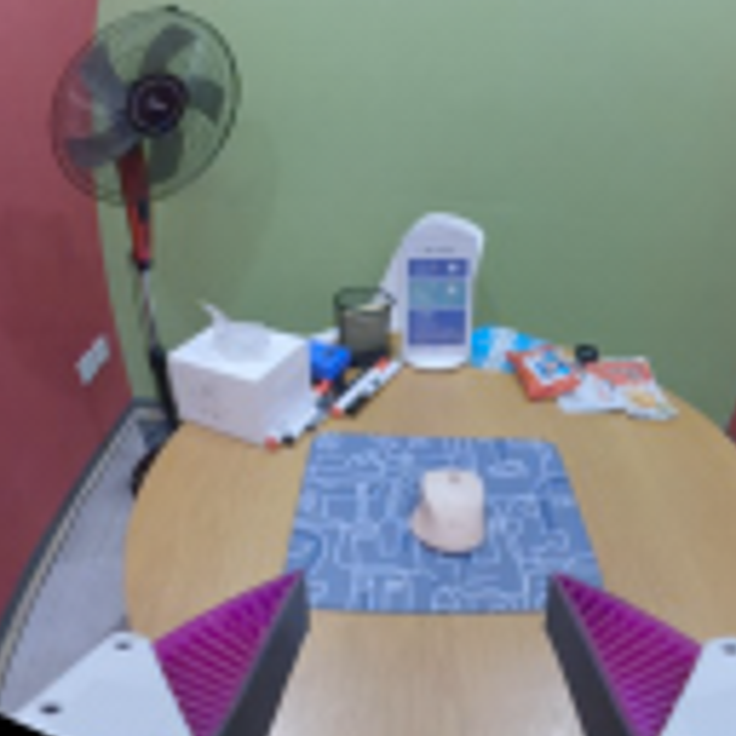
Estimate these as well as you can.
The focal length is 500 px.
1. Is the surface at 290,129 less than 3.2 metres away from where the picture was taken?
yep
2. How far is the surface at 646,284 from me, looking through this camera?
Approximately 1.46 metres.
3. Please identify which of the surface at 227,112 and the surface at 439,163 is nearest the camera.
The surface at 227,112 is closest.
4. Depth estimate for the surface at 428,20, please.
Approximately 1.13 metres.
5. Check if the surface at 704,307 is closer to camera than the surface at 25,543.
nope
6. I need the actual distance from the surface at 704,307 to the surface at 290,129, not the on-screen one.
Around 1.48 metres, point to point.
